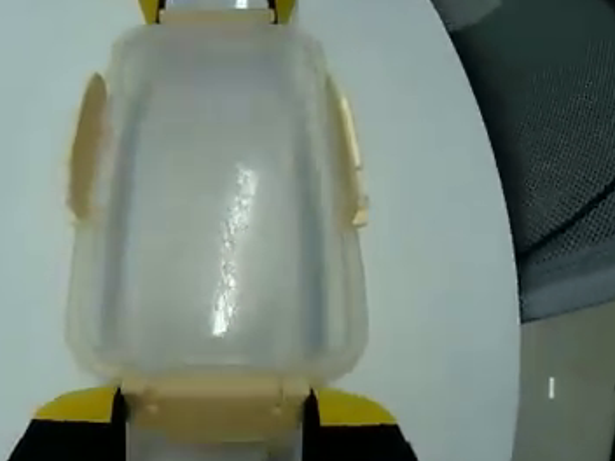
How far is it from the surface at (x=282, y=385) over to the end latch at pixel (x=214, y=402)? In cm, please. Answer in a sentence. That's roughly 2 centimetres.
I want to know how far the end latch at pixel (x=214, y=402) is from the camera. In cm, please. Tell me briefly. 10 centimetres, roughly.
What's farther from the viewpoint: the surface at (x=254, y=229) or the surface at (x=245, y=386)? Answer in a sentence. I'd go with the surface at (x=254, y=229).
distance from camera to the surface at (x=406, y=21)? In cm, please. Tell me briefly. Looks like 29 centimetres.
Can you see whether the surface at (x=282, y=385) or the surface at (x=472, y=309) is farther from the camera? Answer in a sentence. The farther one is the surface at (x=472, y=309).
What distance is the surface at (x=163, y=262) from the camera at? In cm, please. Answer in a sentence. The depth is 15 centimetres.
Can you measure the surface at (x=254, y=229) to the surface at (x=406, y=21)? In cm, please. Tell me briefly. ~26 centimetres
